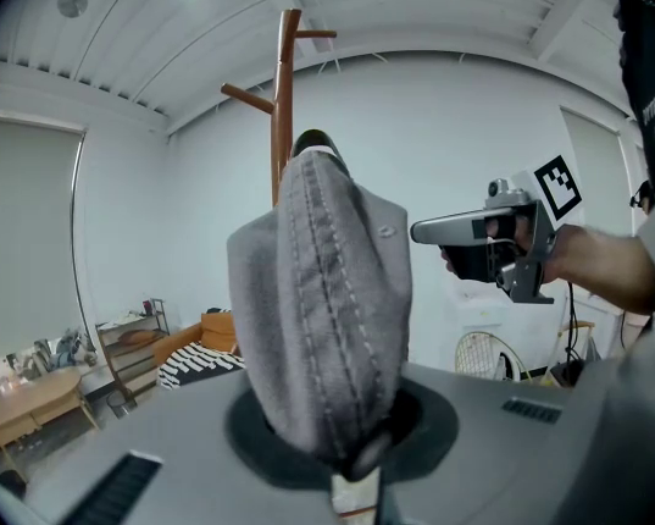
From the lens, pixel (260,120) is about 137.1 cm away.
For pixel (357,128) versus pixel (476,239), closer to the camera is pixel (476,239).
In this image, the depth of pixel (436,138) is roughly 100.9 cm.
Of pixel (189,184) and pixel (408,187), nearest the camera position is pixel (408,187).
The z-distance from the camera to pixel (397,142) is 108.8 cm.
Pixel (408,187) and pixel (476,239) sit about 113.6 cm from each other.
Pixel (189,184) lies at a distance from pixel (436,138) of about 230.7 cm.
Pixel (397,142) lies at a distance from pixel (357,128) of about 29.8 cm.
